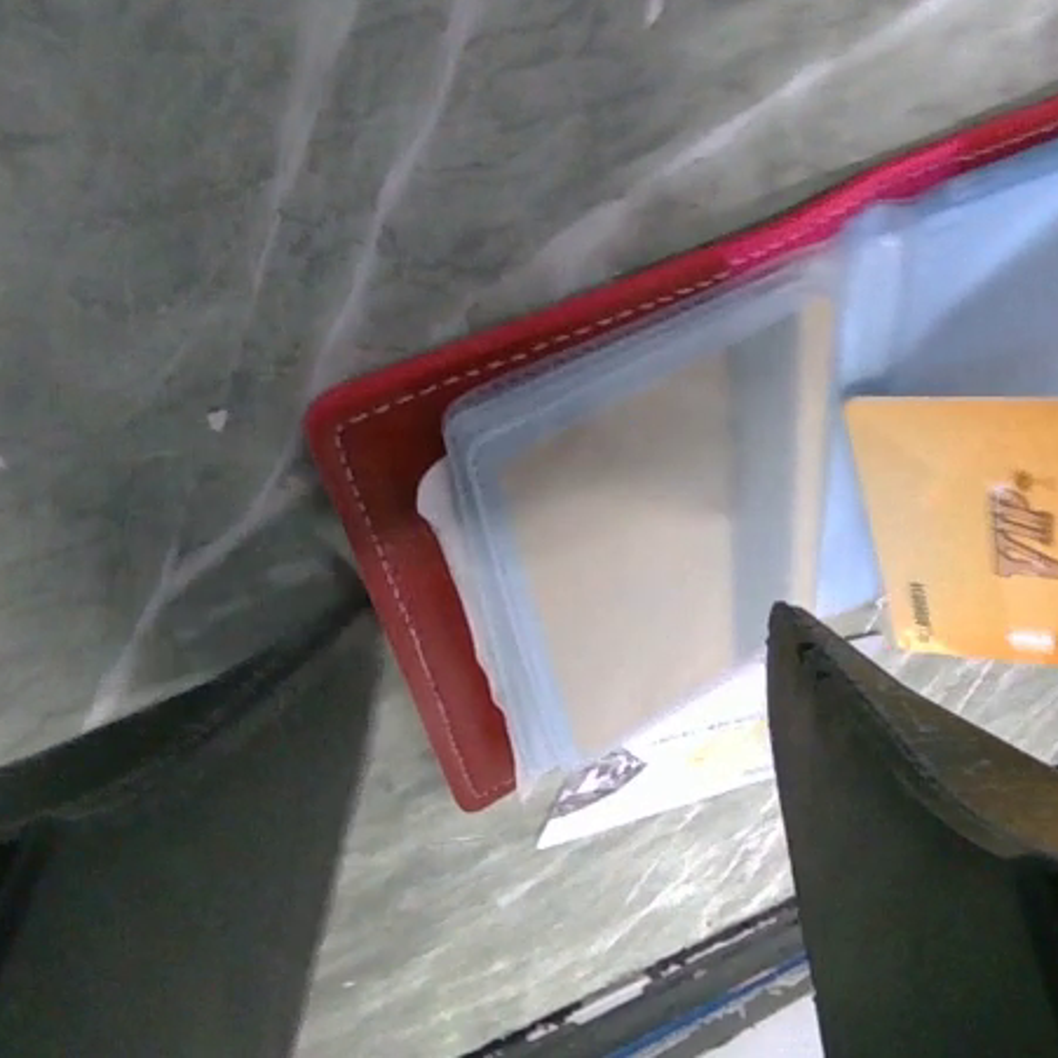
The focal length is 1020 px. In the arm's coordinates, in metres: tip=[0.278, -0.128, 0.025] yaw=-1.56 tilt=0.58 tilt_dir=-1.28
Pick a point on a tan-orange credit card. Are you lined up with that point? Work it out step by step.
Tan-orange credit card: pixel (1023, 521)
Where the gripper would land: (538, 584)
Offset right in the picture ≈ 0.084 m
Offset up in the picture ≈ -0.009 m (as if seen from straight overhead; perspective puts the point's pixel above the landing spot)
Picture right, in the arm's axes = (cos(yaw), sin(yaw)) = (cos(-1.56), sin(-1.56)) = (0.011, -1.000)
Picture up, in the arm's axes = (-sin(yaw), cos(yaw)) = (1.000, 0.011)
Move = offset right · picture right + offset up · picture up = 0.084 · (0.011, -1.000) + (-0.009) · (1.000, 0.011) = (-0.008, -0.084) m
Target = tip + move = (0.278, -0.128) + (-0.008, -0.084) = (0.270, -0.212) m
Length of the move = √((-0.008)² + (-0.084)²) = 0.084 m
Lined up (within 0.02 m)? 0.084 ≥ 0.02, so no
